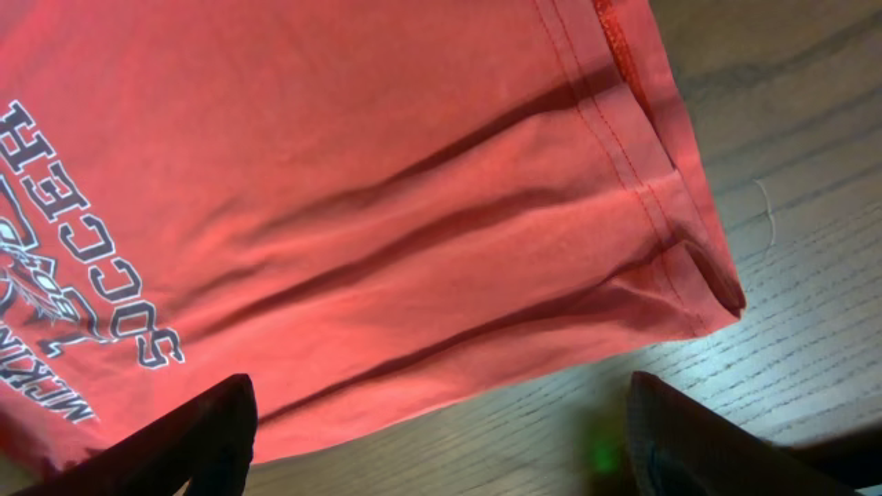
For the orange-red garment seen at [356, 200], what's the left/right correction for the gripper (centimeters)?
Answer: left by 4.4
How far must I push the gripper forward so the fingertips line up with the orange-red garment (centimeters)?
Answer: 15.3
